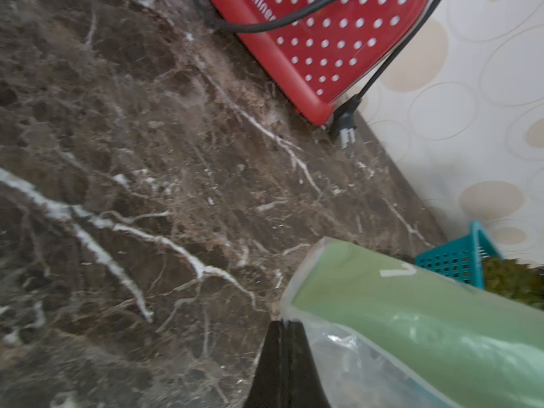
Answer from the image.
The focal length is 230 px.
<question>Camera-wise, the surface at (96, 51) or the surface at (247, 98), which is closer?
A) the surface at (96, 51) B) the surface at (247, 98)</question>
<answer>A</answer>
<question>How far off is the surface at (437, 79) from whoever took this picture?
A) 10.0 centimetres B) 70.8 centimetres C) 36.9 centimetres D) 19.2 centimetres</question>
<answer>C</answer>
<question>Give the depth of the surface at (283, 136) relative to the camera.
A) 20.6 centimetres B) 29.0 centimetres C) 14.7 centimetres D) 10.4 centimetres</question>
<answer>B</answer>
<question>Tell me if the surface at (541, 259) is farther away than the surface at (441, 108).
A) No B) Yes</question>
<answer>B</answer>
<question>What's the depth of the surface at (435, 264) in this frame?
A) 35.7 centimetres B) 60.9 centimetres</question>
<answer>A</answer>
